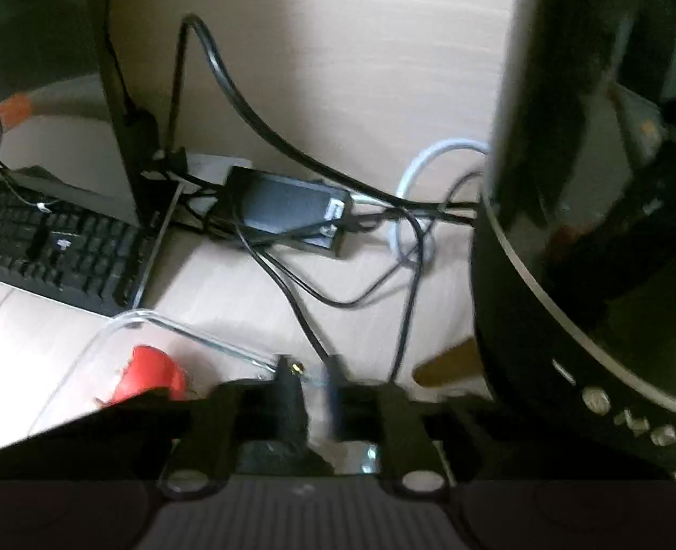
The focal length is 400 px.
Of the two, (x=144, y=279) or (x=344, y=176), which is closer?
(x=344, y=176)

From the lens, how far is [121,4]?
0.900 feet

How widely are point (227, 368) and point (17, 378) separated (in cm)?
20.5

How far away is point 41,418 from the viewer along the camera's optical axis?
0.237 m

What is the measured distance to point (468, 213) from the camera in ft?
0.920

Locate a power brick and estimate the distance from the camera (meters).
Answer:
(288, 208), 0.317 meters

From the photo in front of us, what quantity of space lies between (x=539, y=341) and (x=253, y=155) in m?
0.335

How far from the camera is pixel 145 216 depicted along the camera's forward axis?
0.814 ft

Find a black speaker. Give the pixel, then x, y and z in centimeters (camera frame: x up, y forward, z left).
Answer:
(600, 230), at (1.3, 10.5, -8.2)

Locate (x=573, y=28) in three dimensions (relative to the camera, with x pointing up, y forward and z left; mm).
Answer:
(74, 90, -74)

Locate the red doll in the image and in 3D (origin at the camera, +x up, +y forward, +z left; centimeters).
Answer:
[151, 373], at (-5.9, 21.4, 11.0)

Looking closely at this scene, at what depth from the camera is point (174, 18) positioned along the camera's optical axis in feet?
0.926

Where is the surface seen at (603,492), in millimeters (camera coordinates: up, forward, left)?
(-35, 47, -44)

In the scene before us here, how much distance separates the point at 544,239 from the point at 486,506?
0.103 m

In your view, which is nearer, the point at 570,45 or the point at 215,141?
the point at 570,45

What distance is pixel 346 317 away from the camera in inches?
11.77

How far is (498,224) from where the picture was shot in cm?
15.0

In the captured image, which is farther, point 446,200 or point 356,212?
point 356,212

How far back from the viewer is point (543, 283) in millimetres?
128

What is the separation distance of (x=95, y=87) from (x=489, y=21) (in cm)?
26.0
